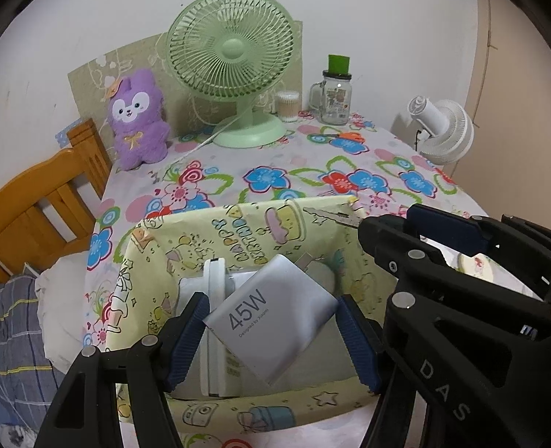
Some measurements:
Question: Depth-wise, which is further back, the spot at (436, 99) or the yellow cartoon-print fabric box near (231, 222)?
Answer: The spot at (436, 99)

Question: Of the two, the spot at (380, 97) and the spot at (234, 134), which one is farther back?
Answer: The spot at (380, 97)

Question: I'm trying to figure out how much farther back the spot at (295, 224) is than the spot at (318, 415). Any idea?
Answer: About 11.3 centimetres

